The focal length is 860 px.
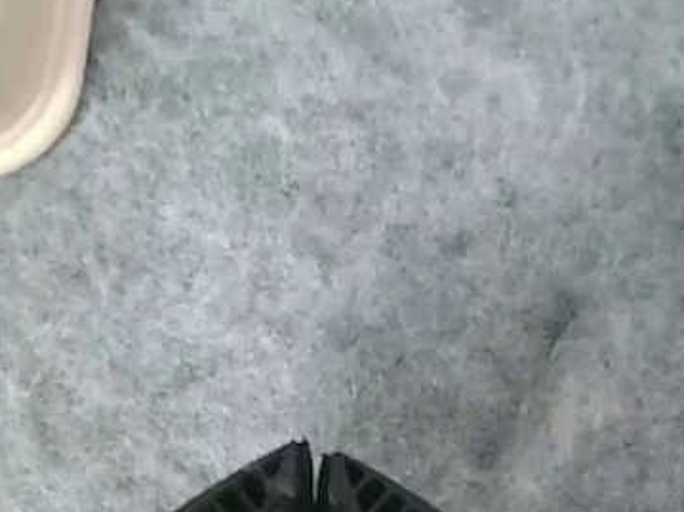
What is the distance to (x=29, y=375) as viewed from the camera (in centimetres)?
17.3

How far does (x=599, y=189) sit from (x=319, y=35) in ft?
0.208

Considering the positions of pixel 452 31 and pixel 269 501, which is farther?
pixel 452 31

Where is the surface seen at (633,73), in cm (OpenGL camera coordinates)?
(5.8, 3.6, -17.4)

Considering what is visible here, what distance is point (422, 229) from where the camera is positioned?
172 mm

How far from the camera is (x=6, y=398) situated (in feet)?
0.566

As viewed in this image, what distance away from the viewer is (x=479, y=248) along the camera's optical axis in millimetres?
170

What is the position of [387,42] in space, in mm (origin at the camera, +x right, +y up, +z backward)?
(9, 42, -177)

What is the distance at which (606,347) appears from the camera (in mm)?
170

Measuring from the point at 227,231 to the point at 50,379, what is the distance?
0.152 ft

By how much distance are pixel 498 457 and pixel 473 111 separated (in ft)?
0.226

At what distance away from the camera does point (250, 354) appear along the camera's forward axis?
0.170 m

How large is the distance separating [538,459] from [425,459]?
0.022m

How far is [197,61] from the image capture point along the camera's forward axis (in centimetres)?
17.8

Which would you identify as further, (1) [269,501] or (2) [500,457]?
(2) [500,457]

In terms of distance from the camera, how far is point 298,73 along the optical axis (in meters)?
0.175

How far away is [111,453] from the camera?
0.170 metres

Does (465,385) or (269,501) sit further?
(465,385)

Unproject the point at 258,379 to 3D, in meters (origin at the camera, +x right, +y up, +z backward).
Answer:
(-0.017, -0.025, -0.170)

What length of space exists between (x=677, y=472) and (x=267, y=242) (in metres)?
0.093
